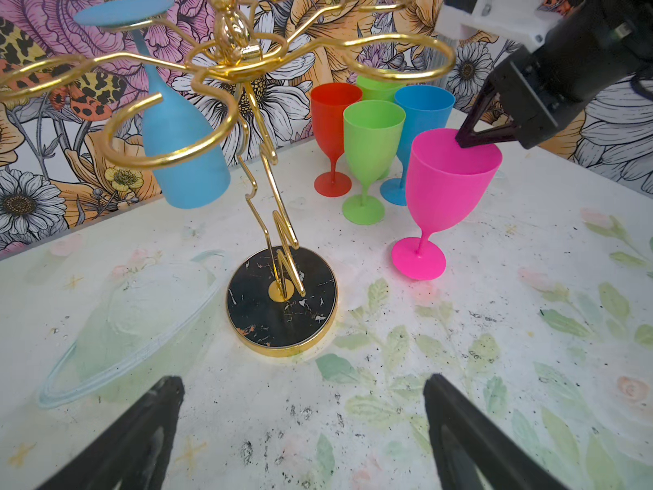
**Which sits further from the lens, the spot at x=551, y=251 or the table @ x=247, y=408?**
the spot at x=551, y=251

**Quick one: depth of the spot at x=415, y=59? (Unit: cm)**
75.0 cm

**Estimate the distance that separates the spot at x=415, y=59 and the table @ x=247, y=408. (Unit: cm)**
84.2 cm

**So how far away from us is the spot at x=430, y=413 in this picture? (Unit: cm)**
10.3 cm

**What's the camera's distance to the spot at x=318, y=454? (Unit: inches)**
11.2 in

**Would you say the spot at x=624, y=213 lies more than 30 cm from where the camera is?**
yes

